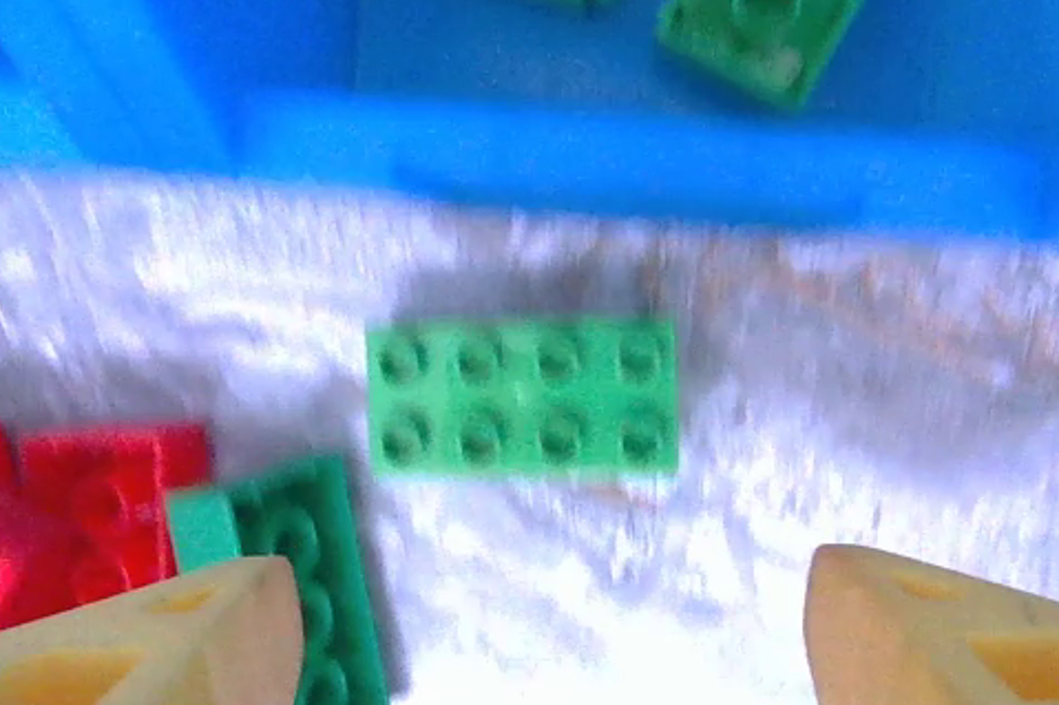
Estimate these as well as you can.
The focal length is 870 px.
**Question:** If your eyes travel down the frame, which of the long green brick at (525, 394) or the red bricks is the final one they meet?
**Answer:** The red bricks

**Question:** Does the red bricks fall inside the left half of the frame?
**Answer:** Yes

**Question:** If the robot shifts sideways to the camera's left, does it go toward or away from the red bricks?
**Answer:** Toward

